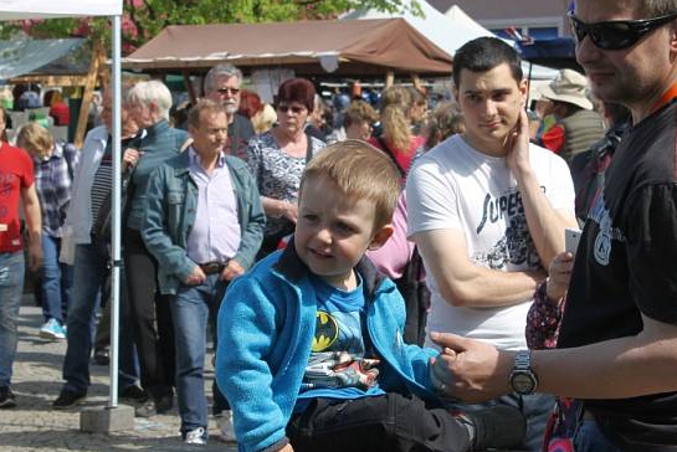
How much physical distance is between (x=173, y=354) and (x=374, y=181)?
5586mm

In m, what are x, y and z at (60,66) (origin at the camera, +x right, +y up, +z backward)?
(-5.28, 3.03, -27.70)

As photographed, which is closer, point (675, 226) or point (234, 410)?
point (675, 226)

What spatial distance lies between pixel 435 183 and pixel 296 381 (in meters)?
1.38

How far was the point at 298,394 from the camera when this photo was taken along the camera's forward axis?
3240mm

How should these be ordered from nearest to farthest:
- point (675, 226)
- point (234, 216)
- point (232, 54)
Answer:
point (675, 226)
point (234, 216)
point (232, 54)

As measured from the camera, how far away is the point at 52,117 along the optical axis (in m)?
23.8

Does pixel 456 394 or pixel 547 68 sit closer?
pixel 456 394

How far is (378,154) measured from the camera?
3.43 meters

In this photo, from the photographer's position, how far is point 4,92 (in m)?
29.1

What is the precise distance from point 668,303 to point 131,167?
6.32 metres

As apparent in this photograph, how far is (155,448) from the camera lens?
364 centimetres

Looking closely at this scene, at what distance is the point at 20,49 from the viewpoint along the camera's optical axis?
28.5m

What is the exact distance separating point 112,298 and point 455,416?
539 cm

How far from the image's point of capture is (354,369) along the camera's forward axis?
331 cm

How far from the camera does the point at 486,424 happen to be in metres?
3.42

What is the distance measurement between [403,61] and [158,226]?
896 centimetres

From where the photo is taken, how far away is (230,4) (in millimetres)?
24763

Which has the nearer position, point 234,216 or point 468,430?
point 468,430

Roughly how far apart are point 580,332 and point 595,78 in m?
0.51

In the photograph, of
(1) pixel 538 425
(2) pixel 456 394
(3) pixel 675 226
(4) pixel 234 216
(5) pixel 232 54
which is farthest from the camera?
(5) pixel 232 54

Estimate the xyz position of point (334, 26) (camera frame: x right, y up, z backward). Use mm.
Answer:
(-43, 2331, -17002)

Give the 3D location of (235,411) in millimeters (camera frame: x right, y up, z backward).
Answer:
(-226, -406, -3164)
